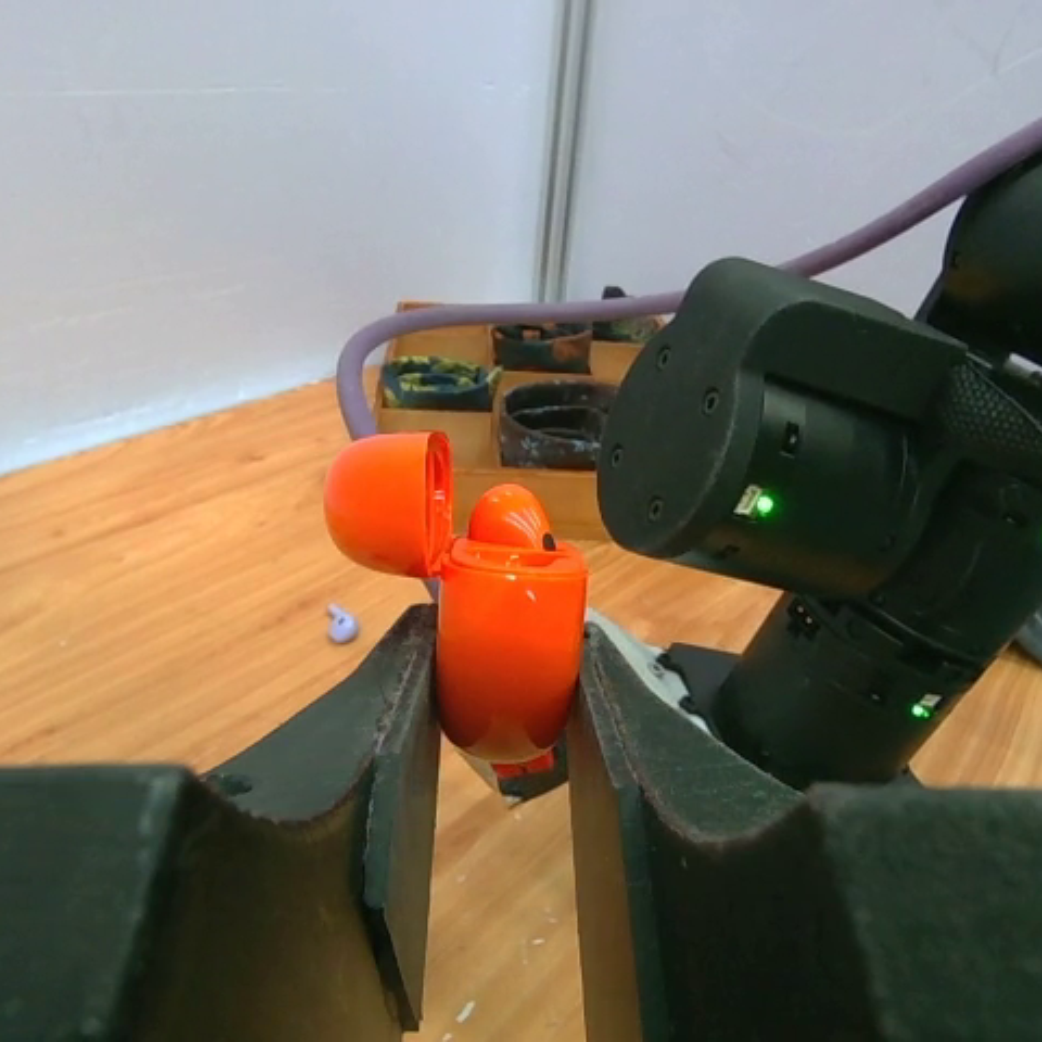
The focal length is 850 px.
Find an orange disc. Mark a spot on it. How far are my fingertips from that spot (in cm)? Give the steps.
Where the fingertips would meet: at (506, 634), depth ≈ 14.9 cm
Orange disc: at (389, 487), depth ≈ 11.2 cm
Ahead = object depth - fingertip depth = 11.2 - 14.9 = -3.7 cm
Right of the fingertips ≈ -1.5 cm
Down from the fingertips ≈ -2.4 cm
Distance = √(ahead² + right² + down²) = √((-3.7)² + (-1.5)² + (-2.4)²) = 4.7 cm
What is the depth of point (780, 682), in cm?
24.0
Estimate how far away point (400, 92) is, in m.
0.752
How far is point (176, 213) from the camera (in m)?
0.646
